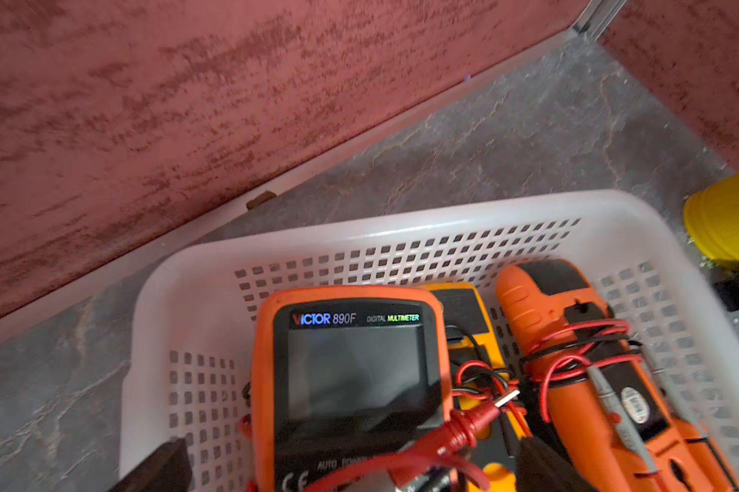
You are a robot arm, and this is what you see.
The fingertips would draw even with the white perforated basket at pixel (x=204, y=293) after a forward move of 11.0 cm.
For alignment with the white perforated basket at pixel (x=204, y=293), the direction of travel is left.
From the end effector fingertips to the multimeter at pixel (x=351, y=364) it is 4.2 cm.
